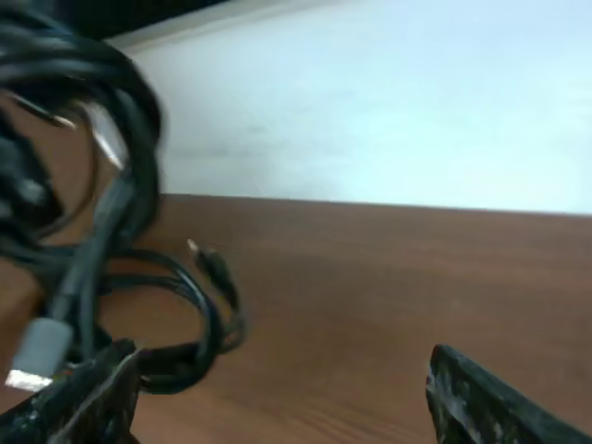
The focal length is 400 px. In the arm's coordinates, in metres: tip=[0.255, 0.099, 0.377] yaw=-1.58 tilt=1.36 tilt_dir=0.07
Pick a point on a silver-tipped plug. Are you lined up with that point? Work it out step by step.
Silver-tipped plug: pixel (35, 352)
Spot straight below the gripper: below the picture
Error right in the picture ≈ -0.090 m
Error up in the picture ≈ 0.024 m
Picture right, in the arm's axes = (cos(yaw), sin(yaw)) = (cos(-1.58), sin(-1.58)) = (-0.009, -1.000)
Picture up, in the arm's axes = (-sin(yaw), cos(yaw)) = (1.000, -0.009)
Move = error right · picture right + error up · picture up = -0.090 · (-0.009, -1.000) + 0.024 · (1.000, -0.009) = (0.025, 0.090) m
Goal = tip + move = (0.255, 0.099) + (0.025, 0.090) = (0.280, 0.189) m
Distance to move = √(0.025² + 0.090²) = 0.093 m
Lined up (within 0.02 m)? 0.093 ≥ 0.02, so no
